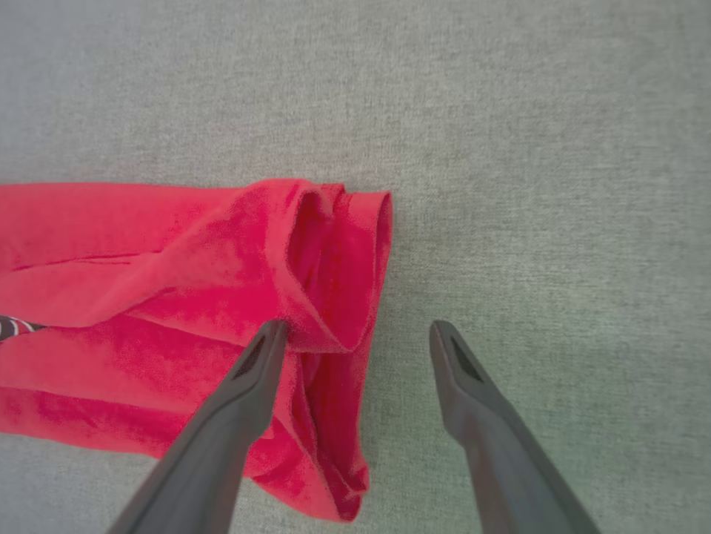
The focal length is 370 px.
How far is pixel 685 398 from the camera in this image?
120 mm

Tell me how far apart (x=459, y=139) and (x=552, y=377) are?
9.6 centimetres

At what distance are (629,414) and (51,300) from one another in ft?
0.787

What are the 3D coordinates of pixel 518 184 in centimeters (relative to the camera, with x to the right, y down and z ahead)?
(6.3, -3.2, 14.0)

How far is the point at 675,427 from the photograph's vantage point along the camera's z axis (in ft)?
0.392

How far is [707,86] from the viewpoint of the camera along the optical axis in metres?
0.132

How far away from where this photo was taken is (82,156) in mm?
195

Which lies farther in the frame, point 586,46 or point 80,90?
point 80,90

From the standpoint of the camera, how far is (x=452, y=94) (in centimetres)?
15.1

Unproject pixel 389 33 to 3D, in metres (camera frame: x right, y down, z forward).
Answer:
(0.015, -0.104, 0.162)

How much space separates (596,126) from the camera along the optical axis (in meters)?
0.138

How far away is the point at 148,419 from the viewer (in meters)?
0.158

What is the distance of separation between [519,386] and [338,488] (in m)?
0.075

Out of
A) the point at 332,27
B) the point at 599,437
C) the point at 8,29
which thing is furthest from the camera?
the point at 8,29

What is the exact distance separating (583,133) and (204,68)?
17.6cm

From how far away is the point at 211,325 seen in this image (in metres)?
0.140

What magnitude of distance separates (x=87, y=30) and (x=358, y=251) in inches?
9.19

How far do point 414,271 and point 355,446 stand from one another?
69 mm

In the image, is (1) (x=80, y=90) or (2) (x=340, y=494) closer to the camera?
(2) (x=340, y=494)

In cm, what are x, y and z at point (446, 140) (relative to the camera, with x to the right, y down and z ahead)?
(3.7, -5.1, 14.8)

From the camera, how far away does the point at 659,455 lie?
4.70 inches

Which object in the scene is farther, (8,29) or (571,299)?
(8,29)

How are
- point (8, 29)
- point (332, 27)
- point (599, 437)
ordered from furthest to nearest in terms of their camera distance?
point (8, 29) → point (332, 27) → point (599, 437)
